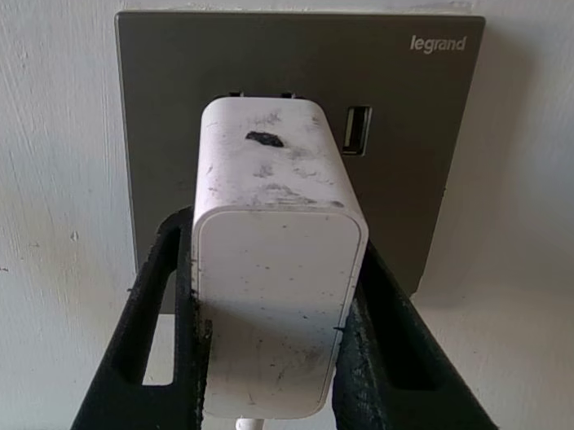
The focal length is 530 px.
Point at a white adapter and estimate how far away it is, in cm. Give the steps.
Pixel: (280, 234)
Edges: (192, 255), (361, 261)
Size in pixels = sqrt((361 - 192)**2 + (261 - 255)**2) = 169 px
Actual size ~ 3.0 cm
Depth = focal length * actual size / size in pixels = 530 * 3.0 / 169 = 9.4 cm
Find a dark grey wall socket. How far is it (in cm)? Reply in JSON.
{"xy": [381, 67], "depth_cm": 13.9}
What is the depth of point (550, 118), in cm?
15.4
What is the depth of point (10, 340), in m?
0.206
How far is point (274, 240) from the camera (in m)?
0.093
